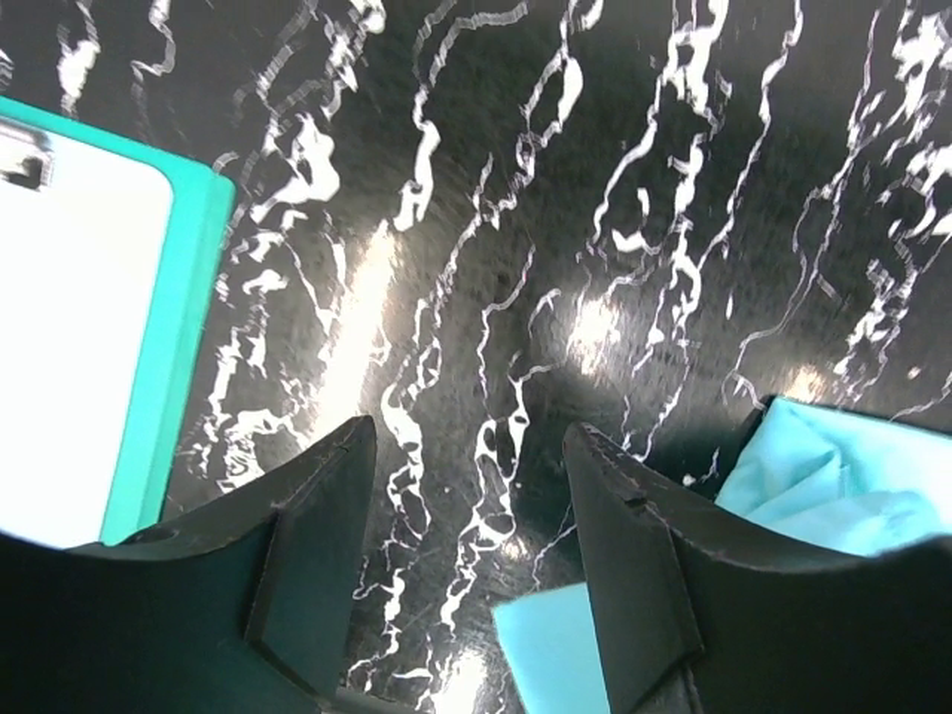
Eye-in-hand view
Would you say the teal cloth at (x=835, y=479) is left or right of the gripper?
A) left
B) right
B
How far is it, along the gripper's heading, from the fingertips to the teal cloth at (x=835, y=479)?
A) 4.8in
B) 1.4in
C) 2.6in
C
